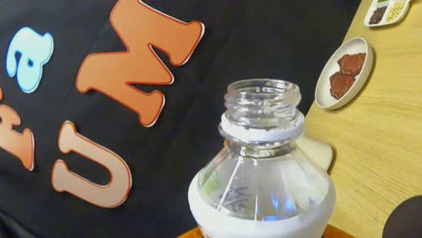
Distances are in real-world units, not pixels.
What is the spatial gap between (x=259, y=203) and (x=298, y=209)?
0.047 ft

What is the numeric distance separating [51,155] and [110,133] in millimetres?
259

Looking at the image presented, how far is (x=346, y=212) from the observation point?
36.5 cm

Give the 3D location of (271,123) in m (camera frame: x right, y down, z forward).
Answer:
(0.020, 0.002, 0.089)

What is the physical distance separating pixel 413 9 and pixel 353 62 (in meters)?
0.207

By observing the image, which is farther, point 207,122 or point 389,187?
point 207,122

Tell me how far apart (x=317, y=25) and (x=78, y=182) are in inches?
37.22

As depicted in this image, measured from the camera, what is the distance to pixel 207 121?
0.764 m

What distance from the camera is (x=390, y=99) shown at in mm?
390

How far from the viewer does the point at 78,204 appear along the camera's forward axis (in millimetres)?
817

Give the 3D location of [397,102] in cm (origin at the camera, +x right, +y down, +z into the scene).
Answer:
(30.5, -3.1, 36.8)

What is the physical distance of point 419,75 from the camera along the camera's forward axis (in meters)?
0.335

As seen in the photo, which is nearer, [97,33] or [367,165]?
[367,165]

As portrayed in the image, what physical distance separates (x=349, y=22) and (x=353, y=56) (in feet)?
0.792

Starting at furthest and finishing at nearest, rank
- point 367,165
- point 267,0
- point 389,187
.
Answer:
point 267,0
point 367,165
point 389,187

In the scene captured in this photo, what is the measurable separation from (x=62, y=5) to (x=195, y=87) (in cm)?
57.1

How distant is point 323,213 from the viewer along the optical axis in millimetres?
90

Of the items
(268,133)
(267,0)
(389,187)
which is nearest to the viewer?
(268,133)

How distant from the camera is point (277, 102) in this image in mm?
88

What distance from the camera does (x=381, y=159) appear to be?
351mm

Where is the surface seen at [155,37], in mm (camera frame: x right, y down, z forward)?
(-167, -261, 733)

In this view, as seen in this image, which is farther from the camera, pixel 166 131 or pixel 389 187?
pixel 166 131

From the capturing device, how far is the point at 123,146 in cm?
77.9
